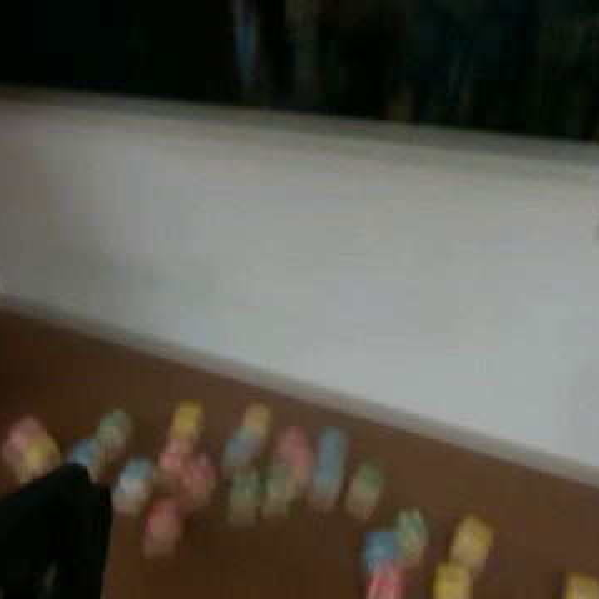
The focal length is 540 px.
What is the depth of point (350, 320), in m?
0.744
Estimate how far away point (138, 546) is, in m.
0.581
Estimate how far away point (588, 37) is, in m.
0.538
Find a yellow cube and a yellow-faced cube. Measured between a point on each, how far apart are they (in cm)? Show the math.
Yellow cube: pixel (450, 571), depth ≈ 53.2 cm
Yellow-faced cube: pixel (471, 543), depth ≈ 56.1 cm
Offset in the image plane ≈ 3.1 cm
Depth offset = 56.1 - 53.2 = 2.9 cm
Straight-line distance = √(offset in the image plane² + depth offset²) = √(3.1² + 2.9²) = 4.2 cm
